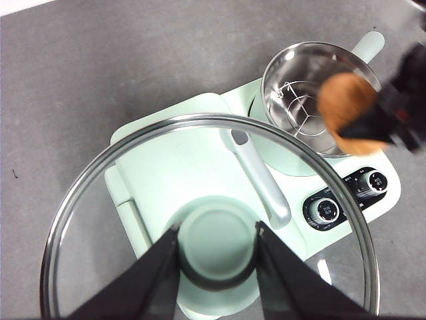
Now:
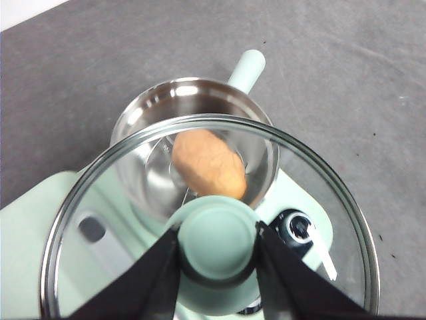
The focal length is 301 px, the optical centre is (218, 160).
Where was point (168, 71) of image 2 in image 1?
[285, 34]
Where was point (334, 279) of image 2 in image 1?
[389, 229]
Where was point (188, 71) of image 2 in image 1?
[302, 37]
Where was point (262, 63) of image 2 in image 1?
[382, 42]
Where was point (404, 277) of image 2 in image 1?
out of view
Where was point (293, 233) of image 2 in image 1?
[371, 185]
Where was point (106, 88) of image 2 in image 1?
[234, 37]
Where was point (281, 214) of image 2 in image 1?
[362, 169]
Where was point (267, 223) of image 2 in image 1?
[349, 173]
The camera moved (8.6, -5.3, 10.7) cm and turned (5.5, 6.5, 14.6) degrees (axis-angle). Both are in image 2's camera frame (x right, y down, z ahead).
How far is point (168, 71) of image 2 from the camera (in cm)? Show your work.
In image 1: (285, 34)
Lens distortion: small
Without the rotation = (285, 34) rotated by (-5.5, -6.5, -14.6) degrees = (220, 60)
Shift in x = 220 - 168 = 52 px
Pixels from centre = 220 - 218 = 2 px
Depth = (focal length × move right - pixels from centre × move ahead) / shift = (301 × 8.6 - 2 × 10.7) / 52 = (2588.6 - 21.4) / 52 = 2567.2 / 52 = 49.4 cm
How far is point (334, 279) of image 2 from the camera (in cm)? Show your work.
In image 1: (389, 229)
Lens distortion: small
Without the rotation = (389, 229) rotated by (-5.5, -6.5, -14.6) degrees = (364, 215)
Shift in y = 215 - 279 = -64 px
Pixels from centre = 215 - 160 = 55 px
Depth = (focal length × move down - pixels from centre × move ahead) / shift = (301 × (-5.3) - 55 × 10.7) / (-64) = (-1595.3 - 588.5) / (-64) = -2183.8 / (-64) = 34.1 cm
